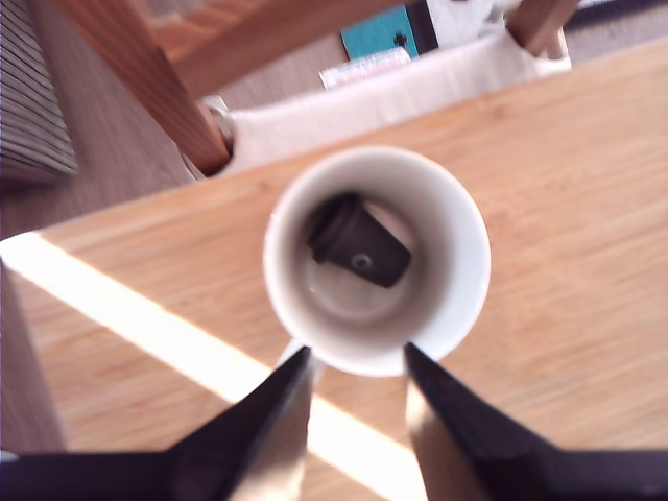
**Of the surface at column 62, row 283 and the surface at column 238, row 453, which has the smaller depth?**
The surface at column 238, row 453

**How far does the camera sit from the surface at column 360, row 473? Use mm.**
261 mm

**Does the surface at column 333, row 296 fall at a range of less than 500 mm from the camera? Yes or no?**
Yes

**What's the depth of the surface at column 564, row 382 in this frame? Use mm.**
263 mm

**How far from the surface at column 333, row 296 is the surface at column 360, row 473? Use mm.**
98 mm

**How much distance separates the camera from the surface at column 364, row 282? Use mm.**
263 mm

**Is the gap between the camera and the surface at column 191, row 364 smaller than 200 mm? Yes or no?**
No

